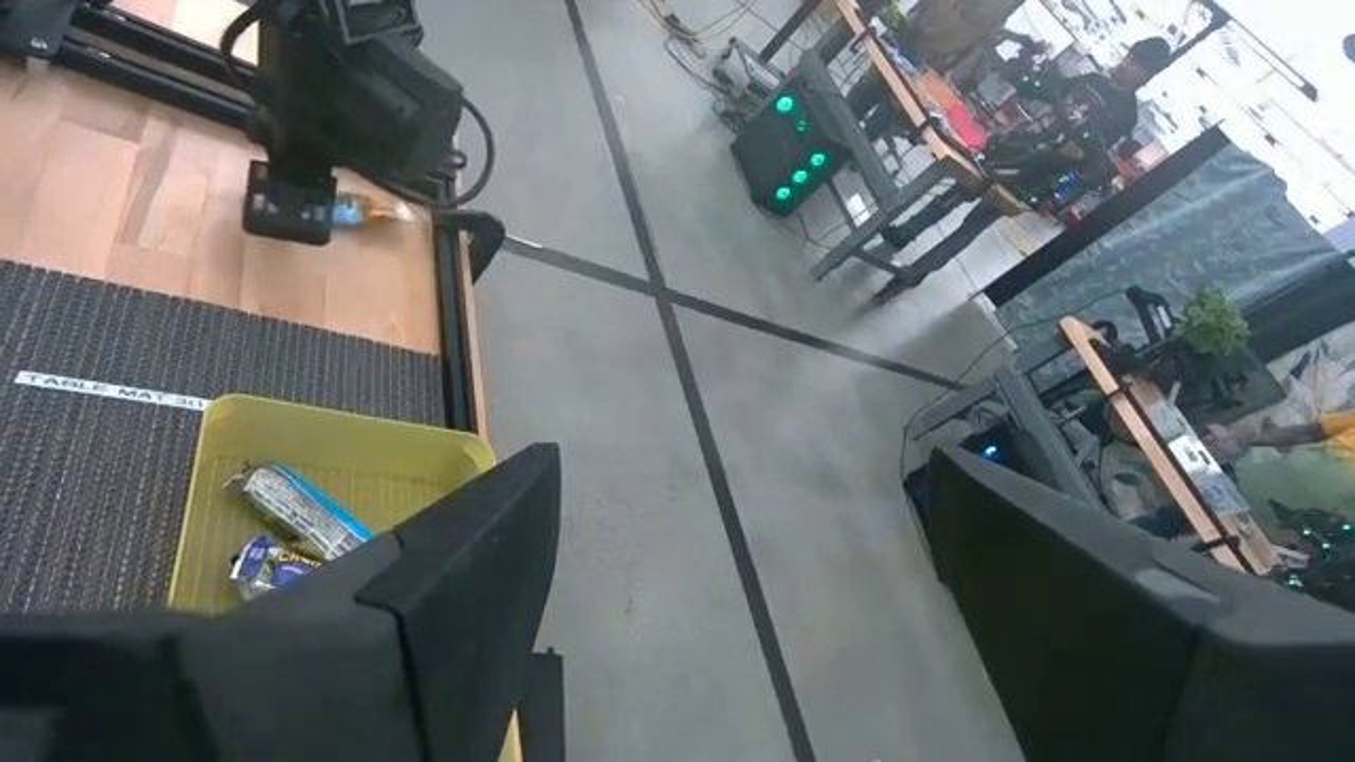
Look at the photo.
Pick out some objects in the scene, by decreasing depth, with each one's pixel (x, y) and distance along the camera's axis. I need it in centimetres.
- black computer tower: [788, 149]; 355.5 cm
- wooden desk: [917, 96]; 321.9 cm
- green potted plant: [1209, 327]; 236.9 cm
- wooden desk: [1133, 396]; 235.6 cm
- wooden desk: [100, 183]; 50.4 cm
- yellow plastic tray: [382, 470]; 50.2 cm
- blue snack bar wrapper: [284, 498]; 44.0 cm

